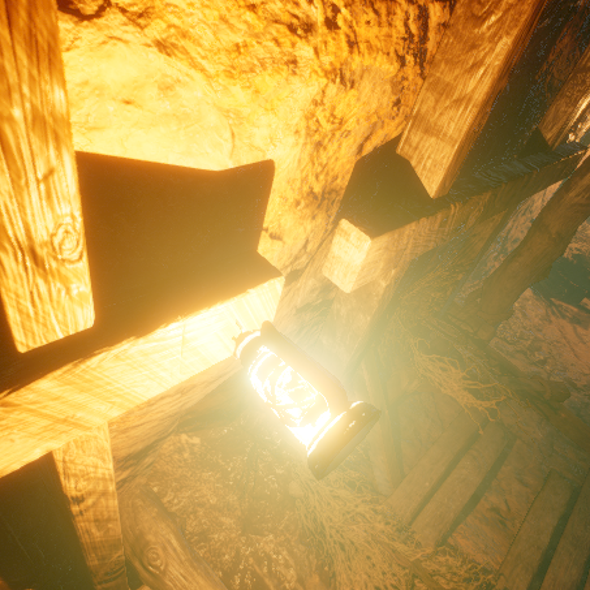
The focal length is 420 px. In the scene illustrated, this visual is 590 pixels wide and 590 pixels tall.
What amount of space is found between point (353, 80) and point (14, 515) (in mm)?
2337

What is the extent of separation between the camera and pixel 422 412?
4.63 meters

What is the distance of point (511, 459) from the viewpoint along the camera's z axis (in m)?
4.28

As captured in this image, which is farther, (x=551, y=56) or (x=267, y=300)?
(x=551, y=56)

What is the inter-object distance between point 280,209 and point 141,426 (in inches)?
54.9

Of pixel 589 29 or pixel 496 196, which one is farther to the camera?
pixel 589 29

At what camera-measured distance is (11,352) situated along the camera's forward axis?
86cm

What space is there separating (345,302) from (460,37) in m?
1.40

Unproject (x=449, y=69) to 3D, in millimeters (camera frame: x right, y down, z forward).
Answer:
(624, -894, 1705)

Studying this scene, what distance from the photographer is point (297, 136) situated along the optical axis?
150cm

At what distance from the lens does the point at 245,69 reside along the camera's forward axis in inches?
48.1

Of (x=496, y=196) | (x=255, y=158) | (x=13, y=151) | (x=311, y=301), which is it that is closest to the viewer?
(x=13, y=151)

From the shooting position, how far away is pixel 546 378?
213 inches

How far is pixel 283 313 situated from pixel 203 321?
140 centimetres

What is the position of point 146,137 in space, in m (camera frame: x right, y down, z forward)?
(-0.39, -0.42, 1.17)

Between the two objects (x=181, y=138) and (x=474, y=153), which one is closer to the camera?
(x=181, y=138)

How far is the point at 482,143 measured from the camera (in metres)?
3.29

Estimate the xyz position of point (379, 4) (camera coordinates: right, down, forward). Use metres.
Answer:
(0.27, -0.92, 1.39)

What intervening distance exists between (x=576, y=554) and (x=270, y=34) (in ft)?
14.4

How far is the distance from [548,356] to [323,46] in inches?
231

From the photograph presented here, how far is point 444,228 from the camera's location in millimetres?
2129

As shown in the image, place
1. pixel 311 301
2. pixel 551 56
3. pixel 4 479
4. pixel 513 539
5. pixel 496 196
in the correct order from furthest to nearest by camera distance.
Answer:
pixel 513 539 → pixel 551 56 → pixel 311 301 → pixel 496 196 → pixel 4 479

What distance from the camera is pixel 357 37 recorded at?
4.57 ft
